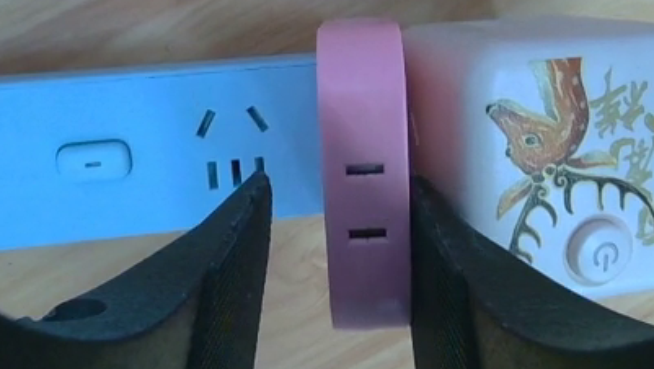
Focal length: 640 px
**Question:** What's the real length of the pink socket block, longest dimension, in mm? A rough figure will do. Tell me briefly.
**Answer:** close to 60mm

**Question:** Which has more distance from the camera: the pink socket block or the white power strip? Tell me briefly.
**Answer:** The white power strip is further away.

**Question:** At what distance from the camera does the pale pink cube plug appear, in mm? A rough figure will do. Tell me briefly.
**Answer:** The camera is 124mm from the pale pink cube plug.

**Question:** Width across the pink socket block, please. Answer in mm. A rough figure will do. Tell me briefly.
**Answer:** The pink socket block: about 16mm.

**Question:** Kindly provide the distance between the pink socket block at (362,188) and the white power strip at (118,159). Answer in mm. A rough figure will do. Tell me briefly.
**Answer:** roughly 76mm

